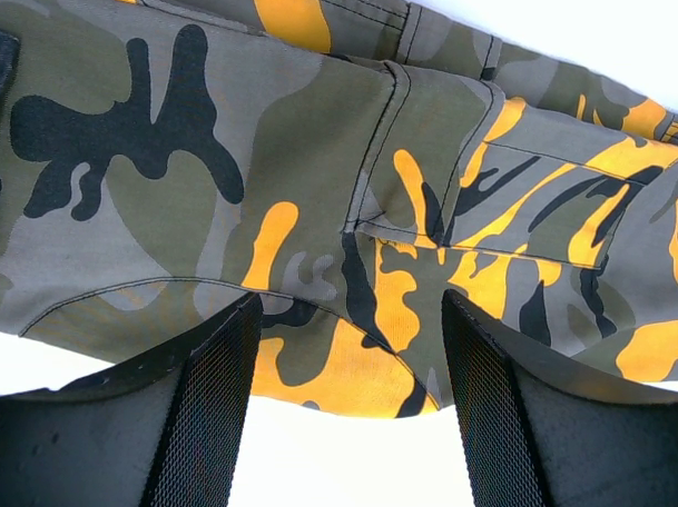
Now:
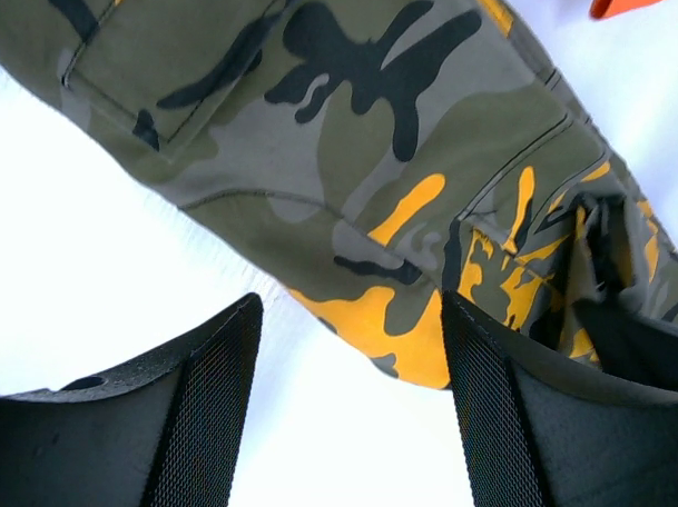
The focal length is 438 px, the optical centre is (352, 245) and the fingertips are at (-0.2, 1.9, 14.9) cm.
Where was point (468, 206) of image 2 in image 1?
[349, 217]
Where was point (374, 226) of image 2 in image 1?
[243, 275]
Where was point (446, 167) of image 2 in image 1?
[288, 191]
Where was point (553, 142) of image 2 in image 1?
[404, 117]
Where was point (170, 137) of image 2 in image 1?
out of view
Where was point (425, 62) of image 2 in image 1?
[193, 97]
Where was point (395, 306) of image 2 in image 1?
[288, 355]
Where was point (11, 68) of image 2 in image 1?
out of view
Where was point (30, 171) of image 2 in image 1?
out of view
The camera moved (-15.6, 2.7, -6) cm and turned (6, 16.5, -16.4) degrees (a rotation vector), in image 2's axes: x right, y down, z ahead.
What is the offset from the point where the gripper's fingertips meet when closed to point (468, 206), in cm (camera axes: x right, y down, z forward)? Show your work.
Same point in image 1: (349, 217)
Lens distortion: small
With the camera's turn undone = (349, 217) rotated by (-6, -16.5, 16.4) degrees = (223, 244)
Parallax in x = 223 - 468 = -245 px
Pixels from centre = 223 - 352 = -129 px
Depth = (focal length * move right - pixels from centre * move ahead) / parallax = (438 * (-15.6) - (-129) * (-6)) / (-245) = (-6832.8 - 774) / (-245) = -7606.8 / (-245) = 31.0 cm
Right of the camera = (x - centre x) * depth / focal length = (468 - 352) * 31.0 / 438 = 8.2 cm
Down from the camera = (y - centre y) * depth / focal length = (206 - 245) * 31.0 / 438 = -2.8 cm
From the fingertips = (right, down, depth) - fingertips = (8.2, -2.8, 31.0) - (-0.2, 1.9, 14.9) = (8.4, -4.7, 16.1) cm
Between the fingers? no
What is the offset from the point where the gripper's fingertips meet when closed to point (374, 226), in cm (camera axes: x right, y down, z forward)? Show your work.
Same point in image 1: (243, 275)
Lens distortion: small
With the camera's turn undone = (243, 275) rotated by (-6, -16.5, 16.4) degrees = (82, 272)
Parallax in x = 82 - 374 = -292 px
Pixels from centre = 82 - 352 = -270 px
Depth = (focal length * move right - pixels from centre * move ahead) / parallax = (438 * (-15.6) - (-270) * (-6)) / (-292) = (-6832.8 - 1620) / (-292) = -8452.8 / (-292) = 28.9 cm
Right of the camera = (x - centre x) * depth / focal length = (374 - 352) * 28.9 / 438 = 1.5 cm
Down from the camera = (y - centre y) * depth / focal length = (226 - 245) * 28.9 / 438 = -1.3 cm
From the fingertips = (right, down, depth) - fingertips = (1.5, -1.3, 28.9) - (-0.2, 1.9, 14.9) = (1.7, -3.2, 14.0) cm
Between the fingers? no
